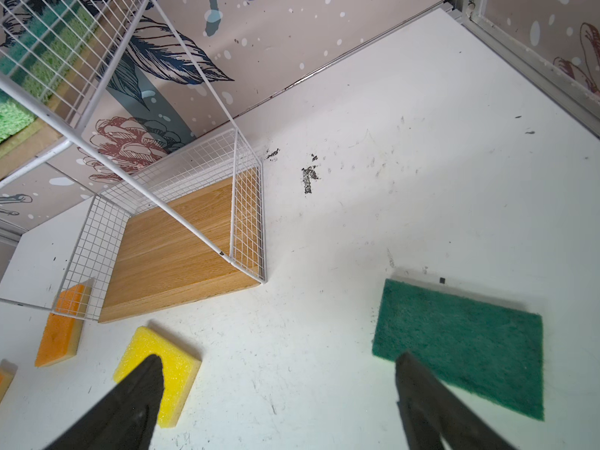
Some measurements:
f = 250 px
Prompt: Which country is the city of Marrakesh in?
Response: Marrakesh is in Morocco.

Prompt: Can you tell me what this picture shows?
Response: A white wire rack with wooden shelves stands on a scuffed white surface with colorful sponges and a green pad around it, against patterned wallpaper, with two dark gripper fingers at the bottom edge.

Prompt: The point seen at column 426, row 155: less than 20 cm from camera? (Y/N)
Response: N.

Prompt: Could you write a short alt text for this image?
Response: Colorful sponges and a green pad scattered around a white wire rack on a worn white surface.

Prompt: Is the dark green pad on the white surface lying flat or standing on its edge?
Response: It is lying flat.

